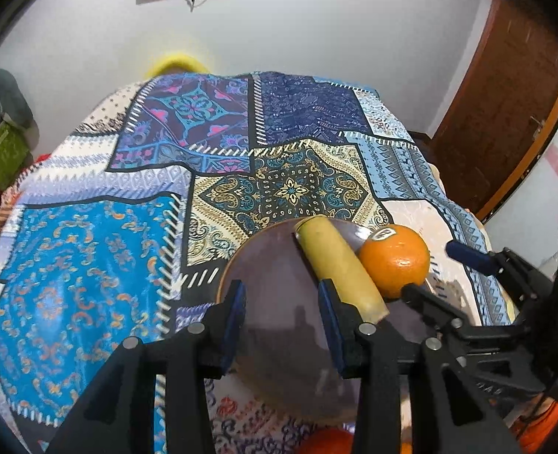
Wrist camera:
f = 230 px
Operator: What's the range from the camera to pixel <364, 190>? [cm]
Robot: 28.3 centimetres from the camera.
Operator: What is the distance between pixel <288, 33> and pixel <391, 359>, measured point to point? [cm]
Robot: Roughly 124.7 centimetres.
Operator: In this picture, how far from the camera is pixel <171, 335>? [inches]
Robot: It's 5.6 inches away.
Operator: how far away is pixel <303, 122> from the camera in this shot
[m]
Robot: Around 0.322 metres.
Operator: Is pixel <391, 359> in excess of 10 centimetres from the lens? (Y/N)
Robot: N.
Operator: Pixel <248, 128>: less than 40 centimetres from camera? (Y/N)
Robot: Y.
